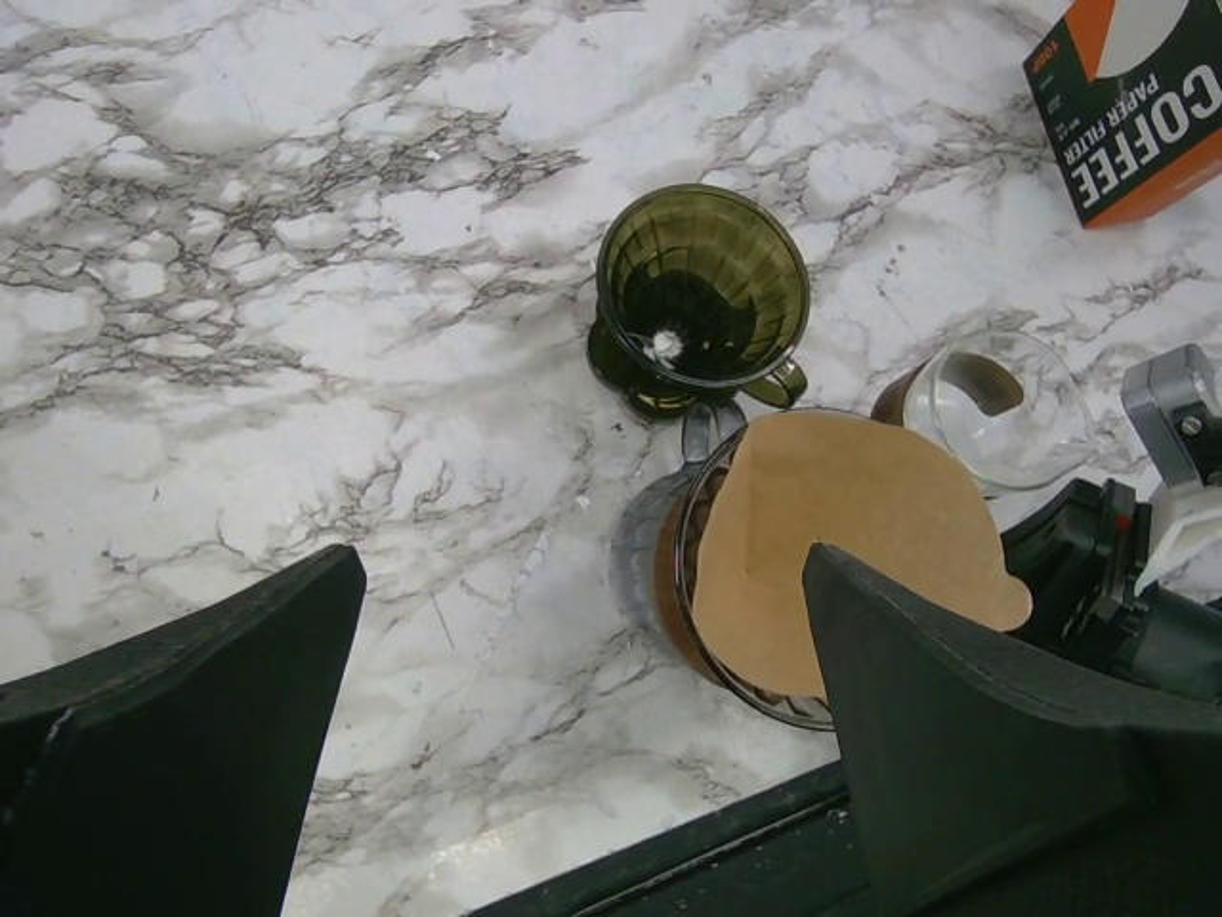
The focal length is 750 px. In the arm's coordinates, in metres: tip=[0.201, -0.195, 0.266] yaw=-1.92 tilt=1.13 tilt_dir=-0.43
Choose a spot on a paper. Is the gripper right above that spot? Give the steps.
Paper: at (867, 488)
Where the gripper would land: (520, 620)
Gap right in the picture ~ 0.107 m
Gap up in the picture ~ 0.037 m
Picture right, in the arm's axes = (cos(yaw), sin(yaw)) = (cos(-1.92), sin(-1.92)) = (-0.342, -0.940)
Picture up, in the arm's axes = (-sin(yaw), cos(yaw)) = (0.940, -0.342)
Move = gap right * picture right + gap up * picture up = 0.107 * (-0.342, -0.940) + 0.037 * (0.940, -0.342) = (-0.002, -0.113) m
Goal = tip + move = (0.201, -0.195) + (-0.002, -0.113) = (0.199, -0.308) m
Length of the move = sqrt((-0.002)**2 + (-0.113)**2) = 0.113 m
Lined up (within 0.02 m)? 0.113 >= 0.02, so no
